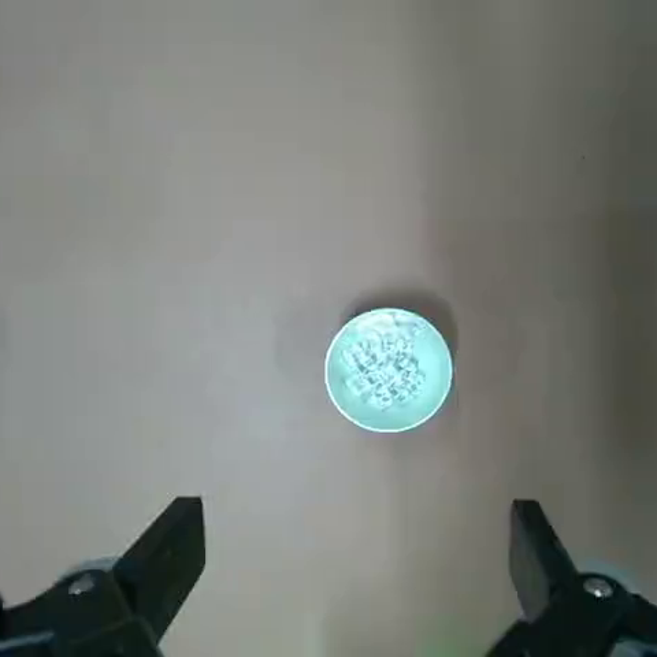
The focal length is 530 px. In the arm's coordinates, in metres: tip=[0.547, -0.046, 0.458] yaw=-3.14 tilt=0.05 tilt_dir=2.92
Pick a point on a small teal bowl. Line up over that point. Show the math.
Small teal bowl: at (378, 325)
Going straight down, the gripper lands at: (369, 327)
Gap right in the picture ≈ 0.010 m
Gap up in the picture ≈ 0.003 m
Picture right, in the arm's axes = (cos(yaw), sin(yaw)) = (cos(-3.14), sin(-3.14)) = (-1.000, -0.002)
Picture up, in the arm's axes = (-sin(yaw), cos(yaw)) = (0.002, -1.000)
Move = gap right · picture right + gap up · picture up = 0.010 · (-1.000, -0.002) + 0.003 · (0.002, -1.000) = (-0.010, -0.003) m
New position = tip + move = (0.547, -0.046) + (-0.010, -0.003) = (0.537, -0.049) m
Distance to move = √((-0.010)² + (-0.003)²) = 0.010 m
Lined up already (within 0.02 m)? 0.010 < 0.02, so yes
